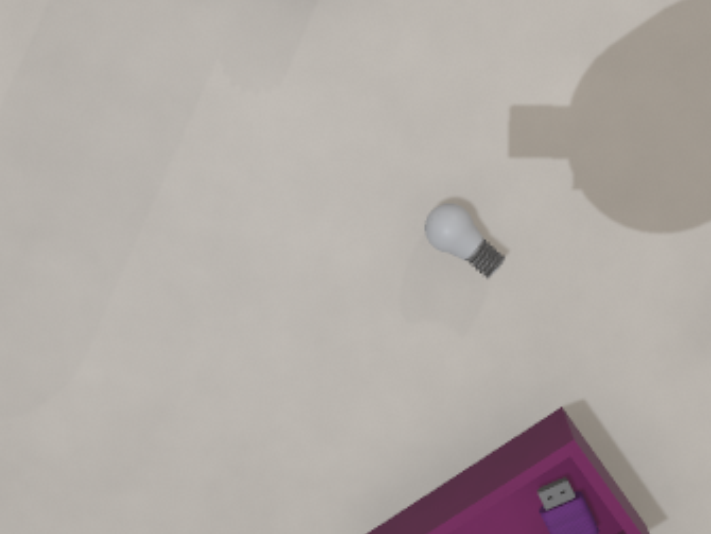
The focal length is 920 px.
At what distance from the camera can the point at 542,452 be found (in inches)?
14.05

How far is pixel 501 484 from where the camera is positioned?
1.166 ft

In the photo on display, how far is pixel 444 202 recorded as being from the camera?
1.226 feet

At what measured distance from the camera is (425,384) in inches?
15.31

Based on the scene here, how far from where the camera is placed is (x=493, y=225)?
37.4 centimetres

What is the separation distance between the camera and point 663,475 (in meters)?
0.387

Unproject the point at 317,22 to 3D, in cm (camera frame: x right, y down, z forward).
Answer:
(-1.4, -9.2, 36.5)

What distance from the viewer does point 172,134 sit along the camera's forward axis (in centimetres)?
37.9

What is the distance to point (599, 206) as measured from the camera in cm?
36.8

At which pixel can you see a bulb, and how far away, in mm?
(461,238), 358 mm

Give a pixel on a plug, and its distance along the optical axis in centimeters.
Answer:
[565,513], 38.2 centimeters
